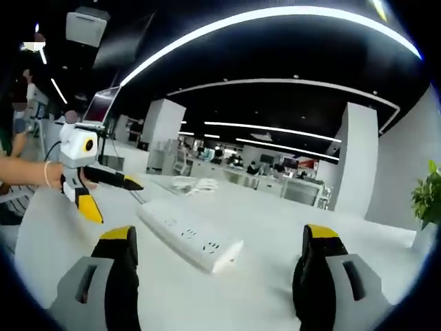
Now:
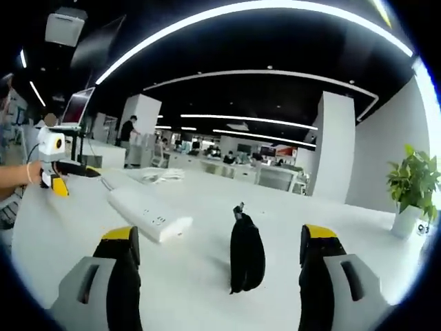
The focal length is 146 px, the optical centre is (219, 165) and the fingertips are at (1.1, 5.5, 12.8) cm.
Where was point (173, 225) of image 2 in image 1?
[227, 252]
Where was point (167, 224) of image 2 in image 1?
[221, 251]
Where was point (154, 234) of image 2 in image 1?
[206, 263]
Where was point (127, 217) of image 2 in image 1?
[163, 236]
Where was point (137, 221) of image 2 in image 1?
[176, 242]
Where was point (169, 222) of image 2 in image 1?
[223, 249]
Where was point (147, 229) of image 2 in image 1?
[193, 254]
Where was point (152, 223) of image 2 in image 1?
[203, 250]
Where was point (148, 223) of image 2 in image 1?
[196, 248]
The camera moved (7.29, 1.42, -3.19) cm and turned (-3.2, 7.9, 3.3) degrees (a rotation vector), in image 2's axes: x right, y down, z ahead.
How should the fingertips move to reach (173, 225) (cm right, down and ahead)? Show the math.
In image 1: (227, 252)
Lens distortion: too large to triangulate
Depth by eye ~ 22.8 cm
Right of the camera ~ -8.0 cm
Down from the camera ~ 10.5 cm
From the fingertips = (right, down, depth) - fingertips = (-8.0, 10.5, 22.8) - (1.1, 5.5, 12.8) = (-9.1, 5.0, 10.0) cm
Between the fingers? no
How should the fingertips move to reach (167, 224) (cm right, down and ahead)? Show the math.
In image 1: (221, 251)
Lens distortion: too large to triangulate
Depth by eye ~ 22.2 cm
Right of the camera ~ -9.0 cm
Down from the camera ~ 10.1 cm
From the fingertips = (right, down, depth) - fingertips = (-9.0, 10.1, 22.2) - (1.1, 5.5, 12.8) = (-10.1, 4.6, 9.4) cm
Between the fingers? no
